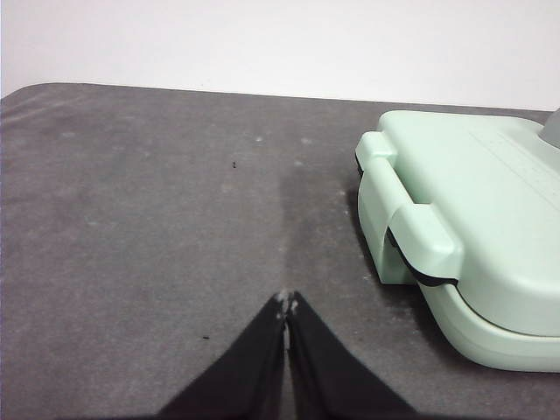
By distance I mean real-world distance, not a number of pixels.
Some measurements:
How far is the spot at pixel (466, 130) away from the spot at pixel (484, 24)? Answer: 42.7 centimeters
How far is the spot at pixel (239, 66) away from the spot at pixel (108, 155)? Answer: 30.6 centimeters
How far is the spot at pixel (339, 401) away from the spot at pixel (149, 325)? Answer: 21.6 centimeters
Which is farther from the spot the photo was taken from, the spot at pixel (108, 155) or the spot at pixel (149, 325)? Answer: the spot at pixel (108, 155)
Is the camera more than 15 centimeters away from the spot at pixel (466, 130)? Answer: yes
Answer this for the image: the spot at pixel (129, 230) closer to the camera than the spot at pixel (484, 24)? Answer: yes
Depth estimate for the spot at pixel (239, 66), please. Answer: 66.8 centimeters
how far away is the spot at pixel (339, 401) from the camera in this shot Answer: 6.9 centimeters
